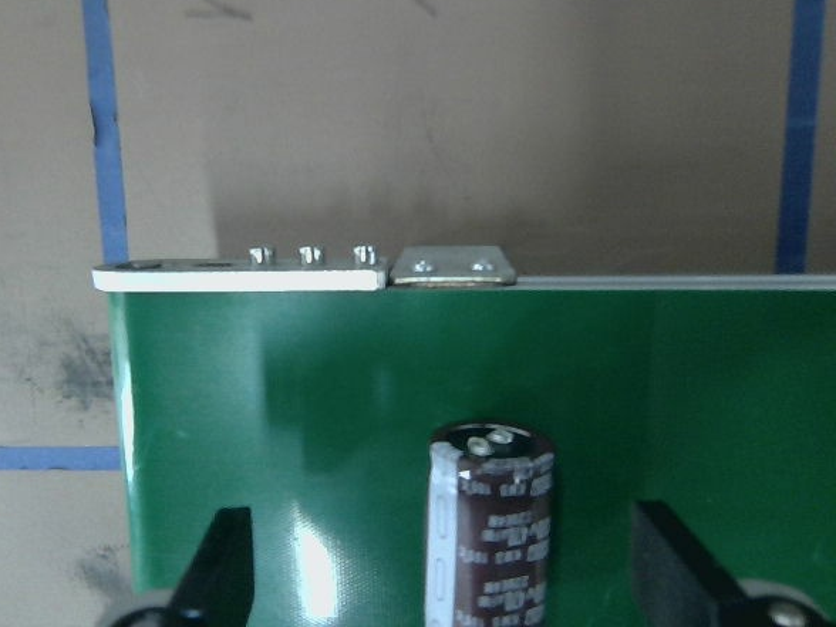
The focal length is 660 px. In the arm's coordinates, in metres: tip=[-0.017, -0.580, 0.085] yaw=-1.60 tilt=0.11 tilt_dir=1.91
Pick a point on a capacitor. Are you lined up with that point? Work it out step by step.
Capacitor: pixel (489, 478)
Going straight down, the gripper lands at: (436, 513)
Offset right in the image: about 0.013 m
Offset up in the image: about 0.011 m
Image right, in the arm's axes = (cos(yaw), sin(yaw)) = (cos(-1.60), sin(-1.60)) = (-0.029, -1.000)
Image up, in the arm's axes = (-sin(yaw), cos(yaw)) = (1.000, -0.029)
Move = offset right * image right + offset up * image up = 0.013 * (-0.029, -1.000) + 0.011 * (1.000, -0.029) = (0.011, -0.013) m
Target = tip + move = (-0.017, -0.580) + (0.011, -0.013) = (-0.006, -0.593) m
Length of the move = sqrt(0.011^2 + (-0.013)^2) = 0.017 m
Lined up (within 0.02 m)? 0.017 < 0.02, so yes
